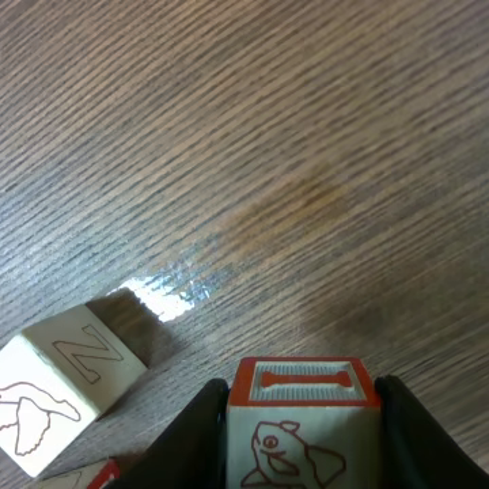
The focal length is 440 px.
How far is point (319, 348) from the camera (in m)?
0.138
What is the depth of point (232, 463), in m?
0.081
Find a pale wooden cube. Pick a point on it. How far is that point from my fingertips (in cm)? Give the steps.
Where the fingertips would meet: at (300, 401), depth ≈ 9.5 cm
Pale wooden cube: at (64, 368), depth ≈ 11.5 cm
Forward = object depth − fingertip depth = 11.5 − 9.5 = 2.0 cm
Right of the fingertips ≈ -6.2 cm
Down from the fingertips ≈ -0.1 cm
Distance = √(forward² + right² + down²) = √(2.0² + (-6.2)² + (-0.1)²) = 6.5 cm
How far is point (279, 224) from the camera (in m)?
0.135
